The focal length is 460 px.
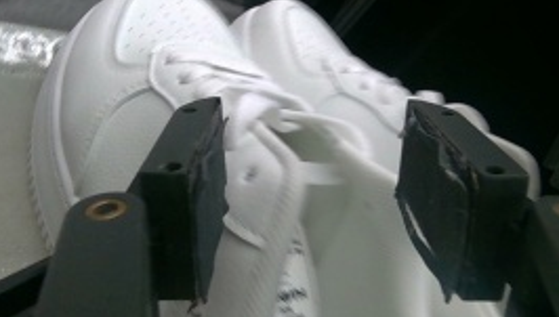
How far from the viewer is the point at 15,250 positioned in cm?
17.2

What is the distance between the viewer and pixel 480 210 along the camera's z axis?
7.8cm

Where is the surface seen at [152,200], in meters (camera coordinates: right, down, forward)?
(-0.022, 0.007, 0.079)

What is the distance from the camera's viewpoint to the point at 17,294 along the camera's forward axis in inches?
2.76

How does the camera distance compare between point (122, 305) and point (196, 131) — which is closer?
point (122, 305)

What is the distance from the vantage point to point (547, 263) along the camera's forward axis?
0.214 ft

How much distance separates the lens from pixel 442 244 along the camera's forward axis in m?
0.09

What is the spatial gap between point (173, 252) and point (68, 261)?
22 millimetres

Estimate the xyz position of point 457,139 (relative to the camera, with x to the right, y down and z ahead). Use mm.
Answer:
(35, -4, 89)

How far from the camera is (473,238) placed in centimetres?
8.0

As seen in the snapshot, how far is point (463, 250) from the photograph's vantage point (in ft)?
0.27

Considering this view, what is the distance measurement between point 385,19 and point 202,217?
1.55 metres

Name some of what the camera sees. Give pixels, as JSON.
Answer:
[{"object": "shoes", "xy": [345, 238]}]

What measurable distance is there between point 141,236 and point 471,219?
0.179 feet

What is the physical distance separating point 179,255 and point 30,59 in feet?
0.62

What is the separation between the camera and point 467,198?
80 millimetres

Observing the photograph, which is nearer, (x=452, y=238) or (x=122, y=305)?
(x=122, y=305)
